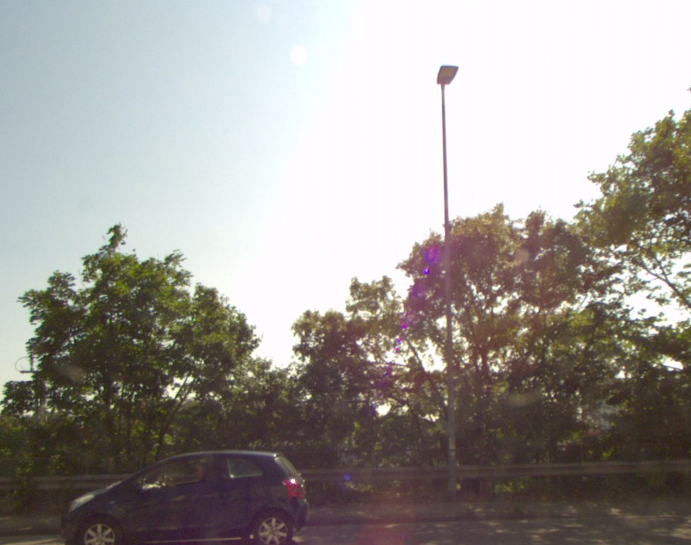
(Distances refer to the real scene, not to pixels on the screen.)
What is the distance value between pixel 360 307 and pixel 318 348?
2.09 metres

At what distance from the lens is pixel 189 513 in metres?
7.98

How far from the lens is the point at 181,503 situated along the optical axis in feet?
26.4

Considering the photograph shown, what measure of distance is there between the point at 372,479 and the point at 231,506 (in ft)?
19.6

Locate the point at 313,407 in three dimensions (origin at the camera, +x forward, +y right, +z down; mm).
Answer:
(15214, -826, 3495)

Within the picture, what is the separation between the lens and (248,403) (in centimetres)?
1452

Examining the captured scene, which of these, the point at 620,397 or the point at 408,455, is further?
the point at 620,397

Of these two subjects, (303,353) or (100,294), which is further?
(303,353)

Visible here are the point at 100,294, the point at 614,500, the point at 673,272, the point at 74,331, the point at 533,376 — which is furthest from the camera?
the point at 673,272

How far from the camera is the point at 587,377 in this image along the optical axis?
16597 mm

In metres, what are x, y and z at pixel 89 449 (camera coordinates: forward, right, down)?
(13.74, -6.14, 4.18)

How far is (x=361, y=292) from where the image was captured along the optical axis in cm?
1791

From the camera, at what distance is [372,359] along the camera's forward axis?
1614cm

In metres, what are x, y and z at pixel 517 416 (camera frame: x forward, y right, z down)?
(14.51, 4.41, 3.60)

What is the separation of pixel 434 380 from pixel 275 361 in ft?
14.4

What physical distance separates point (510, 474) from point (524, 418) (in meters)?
1.48

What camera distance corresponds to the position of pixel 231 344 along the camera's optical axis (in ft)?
46.1

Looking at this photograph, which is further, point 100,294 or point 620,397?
point 620,397

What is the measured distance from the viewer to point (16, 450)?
13179 millimetres

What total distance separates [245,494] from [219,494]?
38 cm

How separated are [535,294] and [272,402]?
25.9 feet

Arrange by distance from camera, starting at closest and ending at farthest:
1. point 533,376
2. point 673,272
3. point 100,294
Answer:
point 100,294, point 533,376, point 673,272

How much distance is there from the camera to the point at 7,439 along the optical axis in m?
13.6
